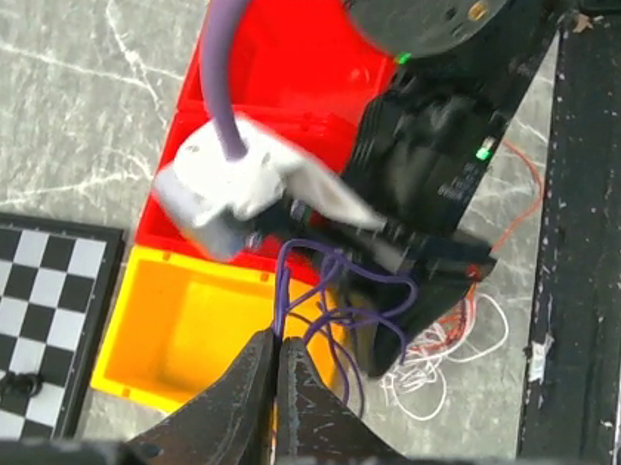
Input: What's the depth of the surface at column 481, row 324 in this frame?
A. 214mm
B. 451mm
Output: B.
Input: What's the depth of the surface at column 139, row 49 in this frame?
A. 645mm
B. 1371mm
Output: A.
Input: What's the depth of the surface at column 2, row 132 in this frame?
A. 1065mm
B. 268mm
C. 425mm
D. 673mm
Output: D.
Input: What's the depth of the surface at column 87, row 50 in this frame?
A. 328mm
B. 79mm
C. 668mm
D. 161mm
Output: C.
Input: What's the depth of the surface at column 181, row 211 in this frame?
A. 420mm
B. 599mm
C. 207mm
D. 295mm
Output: C.
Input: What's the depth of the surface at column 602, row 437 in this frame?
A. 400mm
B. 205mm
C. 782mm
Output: A.
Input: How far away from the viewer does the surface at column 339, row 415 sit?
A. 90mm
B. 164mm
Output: A.
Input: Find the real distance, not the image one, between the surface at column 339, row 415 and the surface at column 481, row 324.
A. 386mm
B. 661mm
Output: A.
